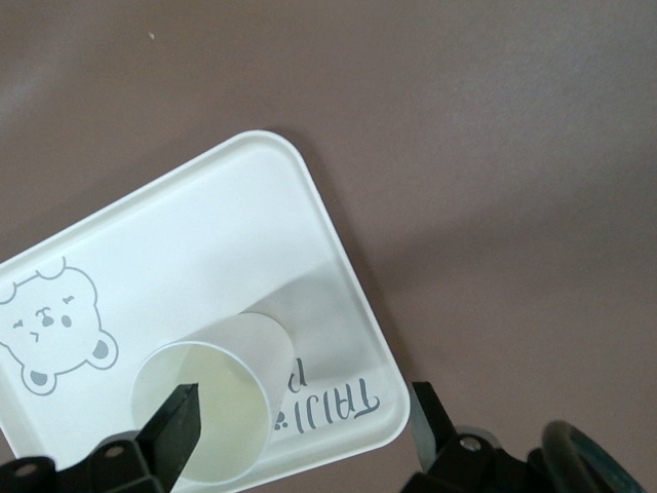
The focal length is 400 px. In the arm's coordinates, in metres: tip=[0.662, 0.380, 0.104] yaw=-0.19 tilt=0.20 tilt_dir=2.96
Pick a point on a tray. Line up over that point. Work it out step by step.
Tray: at (229, 235)
Going straight down, the gripper lands at: (342, 322)
Offset right in the image ≈ -0.074 m
Offset up in the image ≈ 0.057 m
Image right, in the arm's axes = (cos(yaw), sin(yaw)) = (cos(-0.19), sin(-0.19)) = (0.982, -0.189)
Image up, in the arm's axes = (-sin(yaw), cos(yaw)) = (0.189, 0.982)
Move = offset right * image right + offset up * image up = -0.074 * (0.982, -0.189) + 0.057 * (0.189, 0.982) = (-0.062, 0.070) m
Goal = tip + move = (0.662, 0.380) + (-0.062, 0.070) = (0.600, 0.450) m
Length of the move = sqrt((-0.062)^2 + 0.070^2) = 0.094 m
Lined up before the move (within 0.02 m)? 0.094 >= 0.02, so no
